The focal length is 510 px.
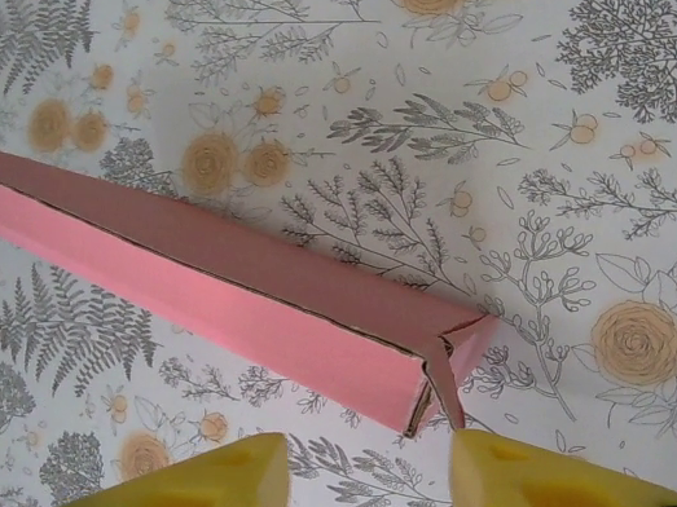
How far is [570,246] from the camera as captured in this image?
0.241 metres

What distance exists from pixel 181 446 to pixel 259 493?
0.271 metres

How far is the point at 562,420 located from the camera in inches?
9.24

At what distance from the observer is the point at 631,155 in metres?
0.235

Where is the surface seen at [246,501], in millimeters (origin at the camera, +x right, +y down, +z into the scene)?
(-12, 32, 66)

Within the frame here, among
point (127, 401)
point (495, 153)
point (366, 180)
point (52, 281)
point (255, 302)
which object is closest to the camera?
point (255, 302)

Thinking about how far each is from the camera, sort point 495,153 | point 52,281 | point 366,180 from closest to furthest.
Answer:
point 495,153
point 366,180
point 52,281

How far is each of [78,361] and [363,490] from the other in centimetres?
21.3

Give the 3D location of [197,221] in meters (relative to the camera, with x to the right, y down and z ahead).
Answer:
(-0.068, -0.015, 0.249)

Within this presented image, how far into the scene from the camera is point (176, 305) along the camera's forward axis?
160 mm

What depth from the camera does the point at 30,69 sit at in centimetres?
39.5

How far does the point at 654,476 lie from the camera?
0.218 metres

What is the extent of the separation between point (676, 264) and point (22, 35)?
47.0 centimetres

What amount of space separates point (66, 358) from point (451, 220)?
276 millimetres

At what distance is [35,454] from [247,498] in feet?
1.201

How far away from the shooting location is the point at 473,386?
25.2 centimetres

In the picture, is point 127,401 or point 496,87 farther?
point 127,401

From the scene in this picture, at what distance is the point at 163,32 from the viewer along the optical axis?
1.147 feet

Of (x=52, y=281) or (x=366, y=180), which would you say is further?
(x=52, y=281)

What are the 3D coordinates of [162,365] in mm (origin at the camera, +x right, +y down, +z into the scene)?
(-111, 71, 323)

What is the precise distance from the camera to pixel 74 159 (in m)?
0.369

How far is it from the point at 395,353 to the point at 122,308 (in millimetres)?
264

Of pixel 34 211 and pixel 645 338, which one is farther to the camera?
pixel 645 338
